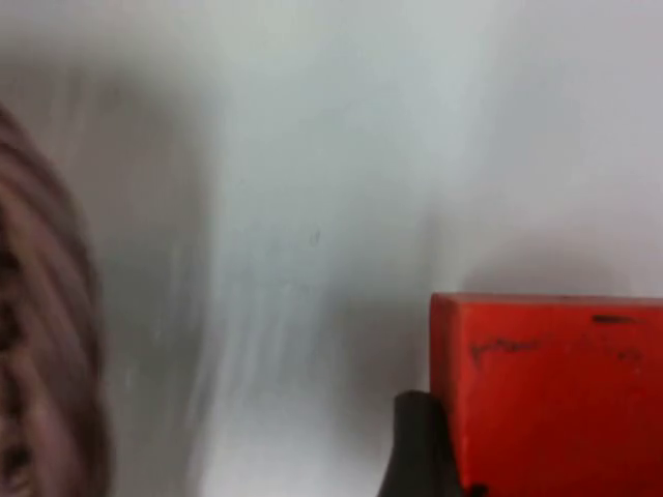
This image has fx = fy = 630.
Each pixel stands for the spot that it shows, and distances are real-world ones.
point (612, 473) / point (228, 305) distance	92 mm.
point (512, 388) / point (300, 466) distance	78 mm.
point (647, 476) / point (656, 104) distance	90 mm.
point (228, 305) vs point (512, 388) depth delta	65 mm.
